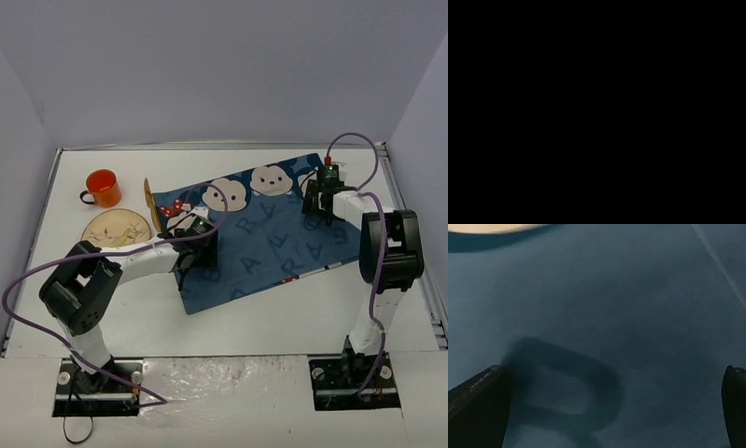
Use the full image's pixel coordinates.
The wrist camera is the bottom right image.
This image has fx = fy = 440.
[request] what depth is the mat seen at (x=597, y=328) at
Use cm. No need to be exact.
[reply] 15
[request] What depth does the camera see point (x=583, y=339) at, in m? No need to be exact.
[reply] 0.15
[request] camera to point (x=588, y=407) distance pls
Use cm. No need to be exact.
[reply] 16
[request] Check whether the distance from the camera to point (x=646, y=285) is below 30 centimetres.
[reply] Yes
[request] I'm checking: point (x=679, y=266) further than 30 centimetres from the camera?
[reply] No
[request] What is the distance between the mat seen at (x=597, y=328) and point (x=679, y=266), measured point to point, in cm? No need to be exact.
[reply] 4
